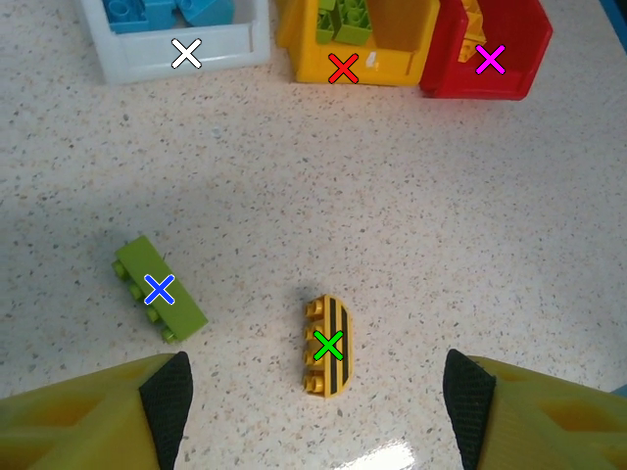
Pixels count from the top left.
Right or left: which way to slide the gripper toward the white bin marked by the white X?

Left.

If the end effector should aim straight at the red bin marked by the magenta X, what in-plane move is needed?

Right: 188 mm; up: 56 mm.

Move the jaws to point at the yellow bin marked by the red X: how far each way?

Right: 18 mm; up: 53 mm.

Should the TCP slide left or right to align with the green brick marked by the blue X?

Left.

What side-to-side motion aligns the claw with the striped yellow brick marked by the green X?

Right: 6 mm.

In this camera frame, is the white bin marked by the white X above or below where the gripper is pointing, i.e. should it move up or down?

Up.

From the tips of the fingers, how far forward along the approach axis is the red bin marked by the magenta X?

400 mm.

